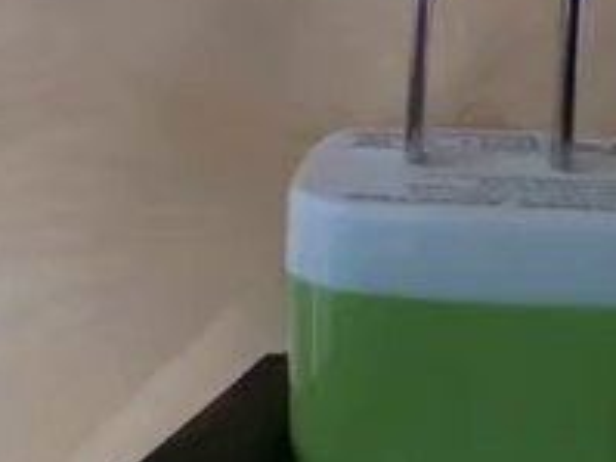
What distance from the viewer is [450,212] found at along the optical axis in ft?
0.248

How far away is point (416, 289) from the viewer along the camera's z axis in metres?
0.077

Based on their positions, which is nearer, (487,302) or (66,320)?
(487,302)

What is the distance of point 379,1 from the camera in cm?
10.6

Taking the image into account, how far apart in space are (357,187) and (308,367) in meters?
0.015

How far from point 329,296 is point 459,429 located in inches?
0.59

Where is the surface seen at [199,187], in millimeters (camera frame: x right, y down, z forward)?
(-12, -5, 116)

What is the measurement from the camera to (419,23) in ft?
0.331

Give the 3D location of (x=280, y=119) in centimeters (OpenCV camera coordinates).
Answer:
(-0.3, -1.2, 11.2)

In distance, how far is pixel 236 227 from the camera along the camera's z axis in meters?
0.116

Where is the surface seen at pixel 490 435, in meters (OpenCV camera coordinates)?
(0.015, 0.016, 0.079)

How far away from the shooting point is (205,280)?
11.9cm

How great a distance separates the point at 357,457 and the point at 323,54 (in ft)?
0.153

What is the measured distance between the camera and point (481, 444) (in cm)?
8.0

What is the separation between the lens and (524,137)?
0.306 ft

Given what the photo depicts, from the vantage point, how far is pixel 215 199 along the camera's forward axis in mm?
116

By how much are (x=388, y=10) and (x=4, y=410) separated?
69 mm

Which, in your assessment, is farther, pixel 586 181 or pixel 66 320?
pixel 66 320

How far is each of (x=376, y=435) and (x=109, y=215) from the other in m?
0.051

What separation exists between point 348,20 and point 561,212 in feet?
0.137
